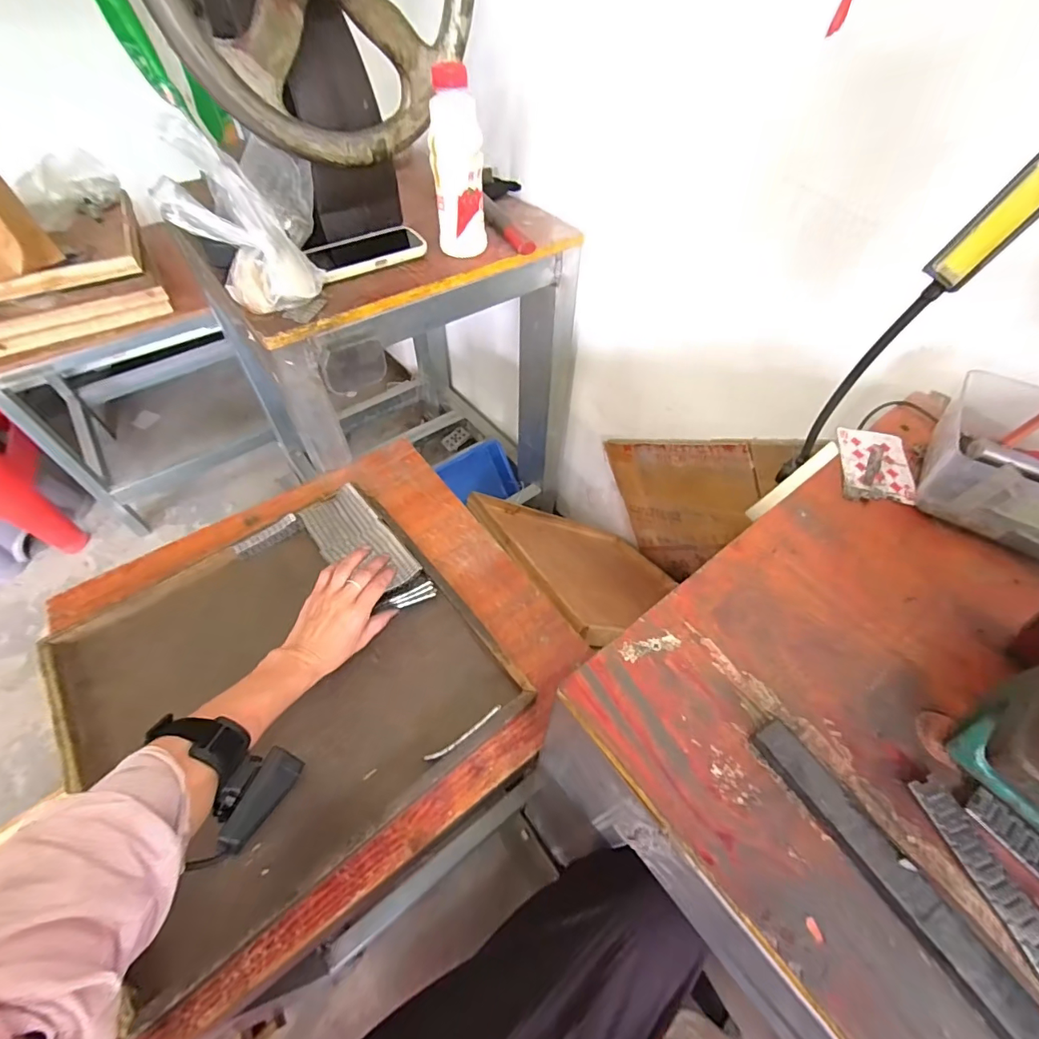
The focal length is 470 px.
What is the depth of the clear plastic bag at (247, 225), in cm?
52.7
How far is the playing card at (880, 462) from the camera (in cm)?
42.1
